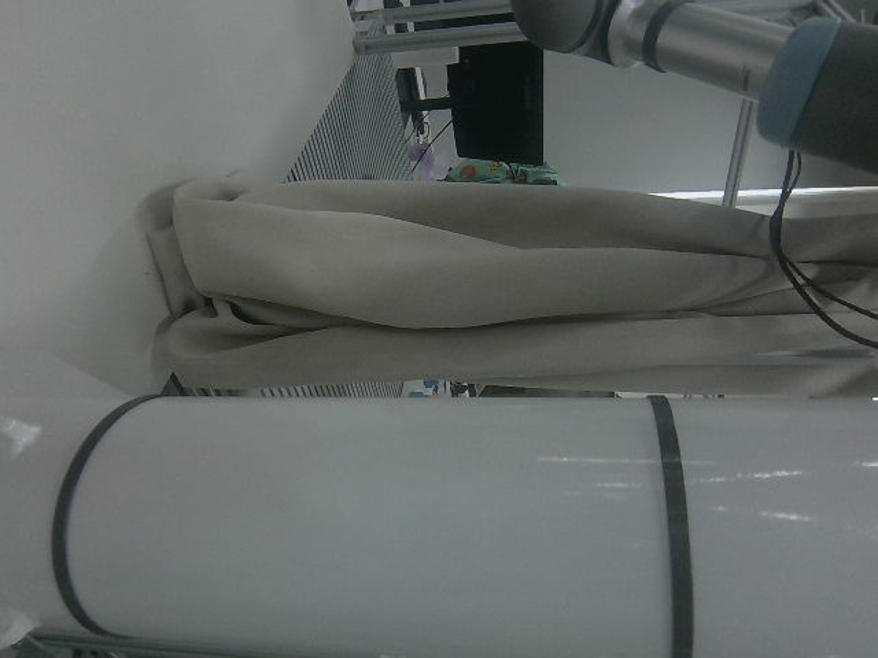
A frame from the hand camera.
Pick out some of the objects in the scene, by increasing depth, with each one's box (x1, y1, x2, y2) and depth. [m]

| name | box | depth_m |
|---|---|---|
| white glossy cylinder | [69, 399, 878, 658] | 0.266 |
| beige fabric | [152, 180, 878, 395] | 0.621 |

